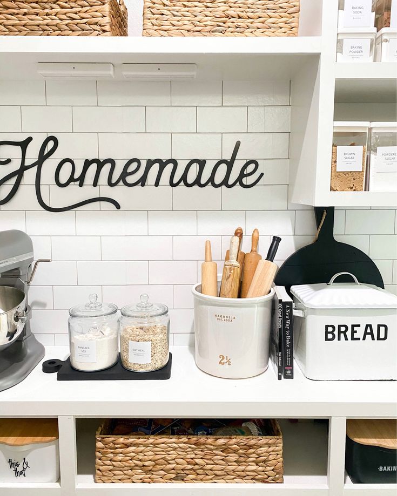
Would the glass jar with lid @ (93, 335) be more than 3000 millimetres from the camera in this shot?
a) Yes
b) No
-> b)
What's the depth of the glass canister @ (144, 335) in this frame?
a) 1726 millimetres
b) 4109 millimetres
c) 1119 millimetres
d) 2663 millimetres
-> a)
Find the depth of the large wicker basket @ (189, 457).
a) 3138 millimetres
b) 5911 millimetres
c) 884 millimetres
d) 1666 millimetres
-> d)
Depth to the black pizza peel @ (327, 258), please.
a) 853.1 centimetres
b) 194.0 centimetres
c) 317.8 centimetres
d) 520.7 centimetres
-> b)
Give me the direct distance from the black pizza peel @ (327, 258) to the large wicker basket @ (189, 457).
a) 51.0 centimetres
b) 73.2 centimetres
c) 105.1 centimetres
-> b)
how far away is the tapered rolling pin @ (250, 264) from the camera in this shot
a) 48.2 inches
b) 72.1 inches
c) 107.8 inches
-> b)
